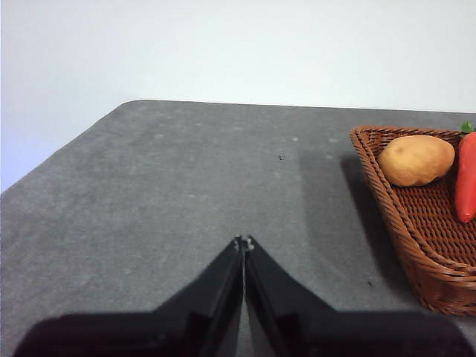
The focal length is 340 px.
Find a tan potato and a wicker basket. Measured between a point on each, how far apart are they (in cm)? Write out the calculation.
Tan potato: at (413, 160), depth ≈ 38.6 cm
Wicker basket: at (427, 216), depth ≈ 36.2 cm
Gap across the image ≈ 6.1 cm
Depth gap = 38.6 - 36.2 = 2.4 cm
Straight-line distance = sqrt(gap across the image^2 + depth gap^2) = sqrt(6.1^2 + 2.4^2) = 6.6 cm
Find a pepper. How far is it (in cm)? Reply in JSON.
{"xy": [465, 196], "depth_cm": 35.7}
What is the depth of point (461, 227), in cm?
34.5
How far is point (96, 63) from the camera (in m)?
0.717
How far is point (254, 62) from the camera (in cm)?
69.9
